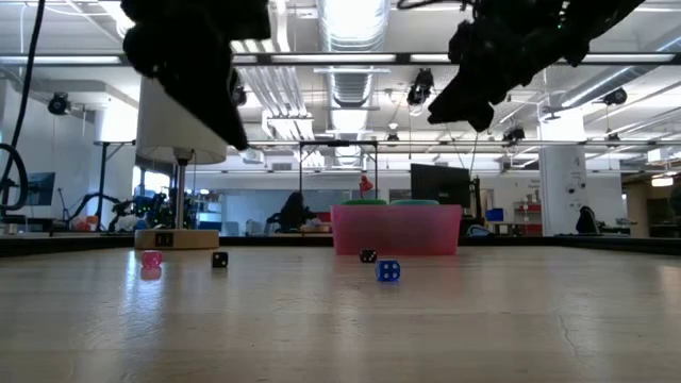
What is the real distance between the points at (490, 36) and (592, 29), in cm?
17.7
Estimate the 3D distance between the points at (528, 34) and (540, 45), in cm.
2.3
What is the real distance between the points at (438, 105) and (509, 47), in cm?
10.4
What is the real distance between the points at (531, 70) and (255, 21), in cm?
35.2
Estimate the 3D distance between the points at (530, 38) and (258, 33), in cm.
34.6
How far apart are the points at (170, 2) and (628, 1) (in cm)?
51.4
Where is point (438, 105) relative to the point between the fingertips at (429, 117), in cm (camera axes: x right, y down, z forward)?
0.7, -1.1, -2.0
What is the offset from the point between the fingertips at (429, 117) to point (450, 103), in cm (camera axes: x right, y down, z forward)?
2.1, -1.2, -2.7
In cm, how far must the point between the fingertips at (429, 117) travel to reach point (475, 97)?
6.3
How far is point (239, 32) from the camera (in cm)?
32.6
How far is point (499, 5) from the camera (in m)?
0.476
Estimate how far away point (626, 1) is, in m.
0.419
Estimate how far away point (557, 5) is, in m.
0.447
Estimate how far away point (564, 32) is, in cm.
44.3
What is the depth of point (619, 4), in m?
0.417
